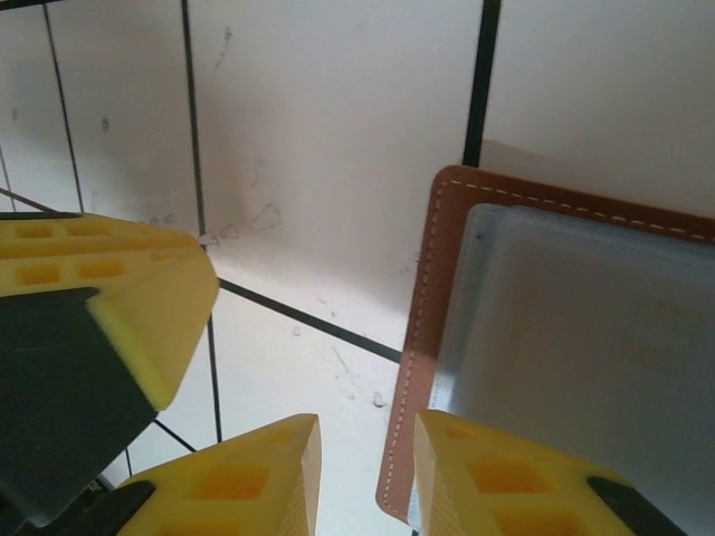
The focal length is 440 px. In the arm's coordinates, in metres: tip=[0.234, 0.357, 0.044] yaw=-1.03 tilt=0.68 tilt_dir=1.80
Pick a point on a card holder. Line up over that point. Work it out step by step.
Card holder: at (430, 335)
Spot straight below the gripper: (422, 389)
Error right in the image ~ 0.002 m
Error up in the image ~ 0.015 m
Image right, in the arm's axes = (cos(yaw), sin(yaw)) = (cos(-1.03), sin(-1.03)) = (0.515, -0.857)
Image up, in the arm's axes = (-sin(yaw), cos(yaw)) = (0.857, 0.515)
Move = error right * image right + error up * image up = 0.002 * (0.515, -0.857) + 0.015 * (0.857, 0.515) = (0.014, 0.006) m
Target = tip + move = (0.234, 0.357) + (0.014, 0.006) = (0.248, 0.363) m
Distance to move = sqrt(0.014**2 + 0.006**2) = 0.015 m
Lined up before moving (within 0.02 m)? 0.015 < 0.02, so yes
